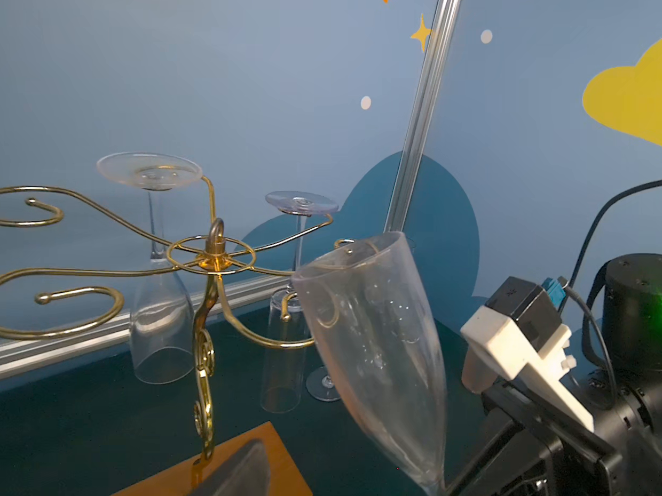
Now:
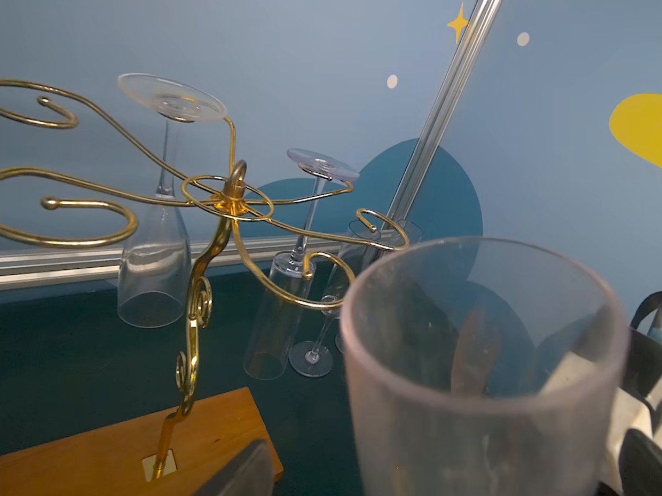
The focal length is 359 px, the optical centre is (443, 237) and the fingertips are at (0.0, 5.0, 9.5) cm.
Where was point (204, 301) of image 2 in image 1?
[208, 352]
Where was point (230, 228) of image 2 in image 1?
[216, 282]
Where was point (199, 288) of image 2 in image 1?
[202, 340]
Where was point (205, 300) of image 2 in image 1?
[208, 350]
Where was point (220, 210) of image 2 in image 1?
[204, 268]
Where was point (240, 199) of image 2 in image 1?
[222, 253]
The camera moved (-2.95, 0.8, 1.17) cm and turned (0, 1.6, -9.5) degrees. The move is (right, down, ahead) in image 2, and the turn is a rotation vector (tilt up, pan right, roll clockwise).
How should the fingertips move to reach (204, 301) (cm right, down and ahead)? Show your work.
Match in image 1: (208, 352)
Lens distortion: small
Without the rotation = (208, 352) rotated by (0, -1.6, 9.5) degrees = (177, 312)
Shift in x = 177 − 204 = -27 px
Pixels from centre = 177 − 443 = -266 px
Depth = (focal length × move right − pixels from centre × move ahead) / shift = (359 × (-2.95) − (-266) × 1.17) / (-27) = (-1059.05 − (-311.22)) / (-27) = -747.83 / (-27) = 27.7 cm
Right of the camera ≈ -18.4 cm
Down from the camera ≈ 4.5 cm
From the fingertips = (right, down, depth) − fingertips = (-18.4, 4.5, 27.7) − (0.0, 5.0, 9.5) = (-18.4, -0.5, 18.2) cm
Is that point where the fingertips would close? no
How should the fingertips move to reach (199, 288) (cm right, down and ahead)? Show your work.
Match in image 1: (202, 340)
Lens distortion: small
Without the rotation = (202, 340) rotated by (0, -1.6, 9.5) degrees = (173, 299)
Shift in x = 173 − 199 = -26 px
Pixels from centre = 173 − 443 = -270 px
Depth = (focal length × move right − pixels from centre × move ahead) / shift = (359 × (-2.95) − (-270) × 1.17) / (-26) = (-1059.05 − (-315.9)) / (-26) = -743.15 / (-26) = 28.6 cm
Right of the camera ≈ -19.4 cm
Down from the camera ≈ 3.7 cm
From the fingertips = (right, down, depth) − fingertips = (-19.4, 3.7, 28.6) − (0.0, 5.0, 9.5) = (-19.4, -1.3, 19.1) cm
Is that point where the fingertips would close? no
